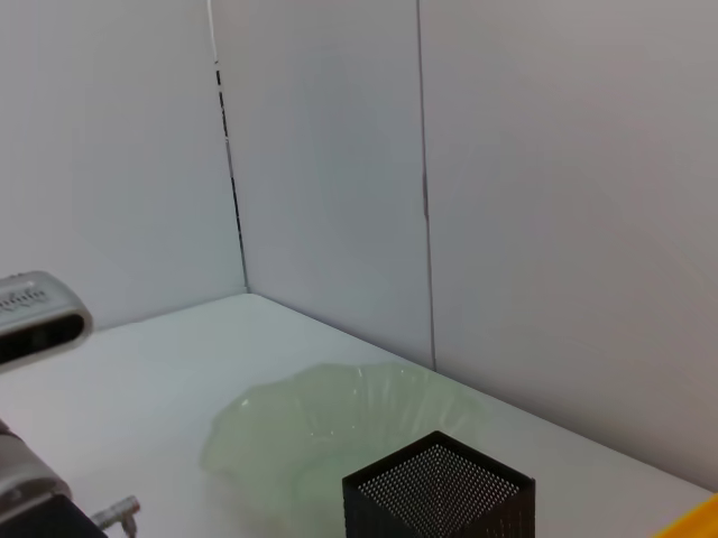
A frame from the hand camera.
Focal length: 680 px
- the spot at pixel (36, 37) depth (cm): 82.1
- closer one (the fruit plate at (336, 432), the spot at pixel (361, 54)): fruit plate at (336, 432)
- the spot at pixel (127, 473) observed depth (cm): 58.6
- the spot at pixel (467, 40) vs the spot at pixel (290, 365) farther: spot at pixel (290, 365)
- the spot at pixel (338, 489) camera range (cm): 53.4
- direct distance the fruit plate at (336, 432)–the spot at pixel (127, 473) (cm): 18.1
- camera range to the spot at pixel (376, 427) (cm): 60.1
